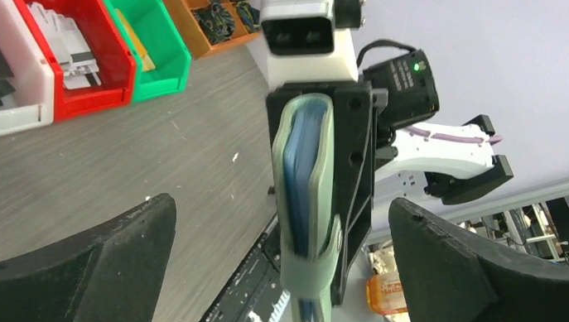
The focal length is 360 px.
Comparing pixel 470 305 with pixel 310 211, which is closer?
pixel 470 305

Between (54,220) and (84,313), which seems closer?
(84,313)

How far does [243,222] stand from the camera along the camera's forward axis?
27.07 inches

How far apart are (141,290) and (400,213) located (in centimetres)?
8.8

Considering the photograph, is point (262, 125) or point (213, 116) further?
point (262, 125)

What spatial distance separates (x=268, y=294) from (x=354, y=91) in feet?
1.799

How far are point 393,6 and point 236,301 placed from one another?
70.0 cm

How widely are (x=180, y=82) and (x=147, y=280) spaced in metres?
0.550

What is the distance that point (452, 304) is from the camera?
0.285 ft

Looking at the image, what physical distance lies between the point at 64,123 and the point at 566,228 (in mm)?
1166

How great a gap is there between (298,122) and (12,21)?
411 millimetres

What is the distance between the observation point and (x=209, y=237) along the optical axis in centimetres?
60.9

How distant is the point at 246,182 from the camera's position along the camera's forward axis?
0.739 m

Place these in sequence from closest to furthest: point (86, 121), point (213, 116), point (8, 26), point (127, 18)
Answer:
point (8, 26), point (86, 121), point (127, 18), point (213, 116)

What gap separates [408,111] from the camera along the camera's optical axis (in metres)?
0.295

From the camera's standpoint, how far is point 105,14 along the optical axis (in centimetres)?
49.0

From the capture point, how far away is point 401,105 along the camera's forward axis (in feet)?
0.961

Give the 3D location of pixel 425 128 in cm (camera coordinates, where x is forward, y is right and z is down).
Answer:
(42.6, 16.8, -3.9)

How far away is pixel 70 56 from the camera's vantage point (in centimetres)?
48.3

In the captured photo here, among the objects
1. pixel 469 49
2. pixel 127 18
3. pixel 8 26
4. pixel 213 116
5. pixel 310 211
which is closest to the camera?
pixel 310 211

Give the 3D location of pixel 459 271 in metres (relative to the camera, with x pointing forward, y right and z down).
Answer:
(0.083, 0.041, 0.026)

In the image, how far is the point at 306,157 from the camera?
140mm

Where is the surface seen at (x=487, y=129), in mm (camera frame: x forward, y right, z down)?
(494, 283, -44)
